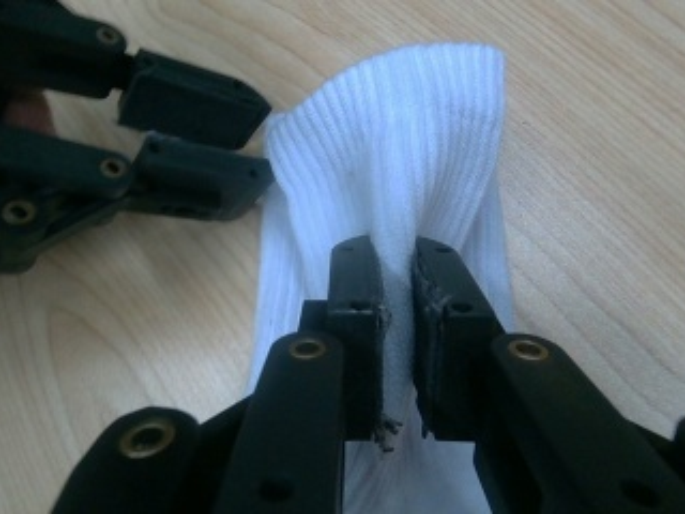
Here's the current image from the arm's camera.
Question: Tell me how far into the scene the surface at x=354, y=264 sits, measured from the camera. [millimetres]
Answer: It's roughly 92 millimetres from the lens.

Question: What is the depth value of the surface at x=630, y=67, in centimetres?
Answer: Close to 14.8 centimetres.

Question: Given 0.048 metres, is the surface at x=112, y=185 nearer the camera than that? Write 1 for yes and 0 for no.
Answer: 0

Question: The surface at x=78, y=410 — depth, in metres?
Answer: Roughly 0.137 metres.

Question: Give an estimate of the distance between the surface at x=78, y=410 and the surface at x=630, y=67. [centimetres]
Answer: Around 20.1 centimetres.

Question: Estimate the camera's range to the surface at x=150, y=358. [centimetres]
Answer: The camera is 13.9 centimetres from the surface at x=150, y=358.

